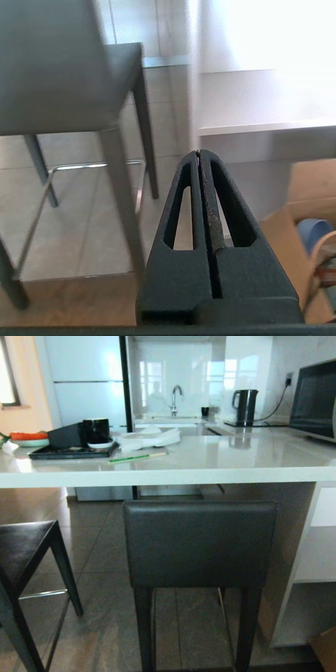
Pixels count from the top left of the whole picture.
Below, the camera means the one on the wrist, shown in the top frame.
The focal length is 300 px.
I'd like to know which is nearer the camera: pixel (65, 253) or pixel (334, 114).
pixel (334, 114)

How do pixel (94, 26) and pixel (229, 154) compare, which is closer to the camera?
pixel (94, 26)

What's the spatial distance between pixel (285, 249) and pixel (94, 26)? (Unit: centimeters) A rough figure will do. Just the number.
57

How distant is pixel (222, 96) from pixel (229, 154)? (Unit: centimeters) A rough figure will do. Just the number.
33

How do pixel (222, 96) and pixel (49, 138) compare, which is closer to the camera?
pixel (222, 96)

